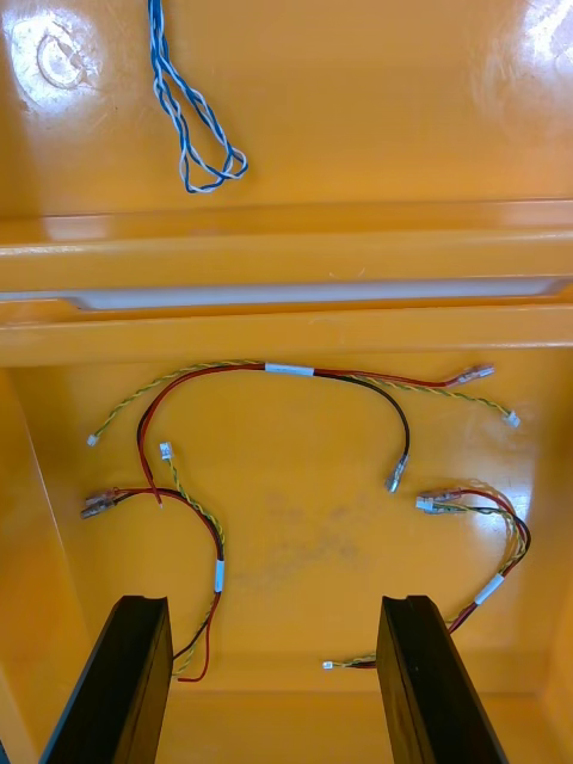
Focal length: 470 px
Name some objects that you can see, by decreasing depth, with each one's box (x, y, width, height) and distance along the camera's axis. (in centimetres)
yellow plastic bin: [0, 303, 573, 461]; 24.8 cm
blue white twisted cable: [148, 0, 100, 193]; 19.1 cm
yellow plastic bin: [0, 0, 573, 291]; 18.6 cm

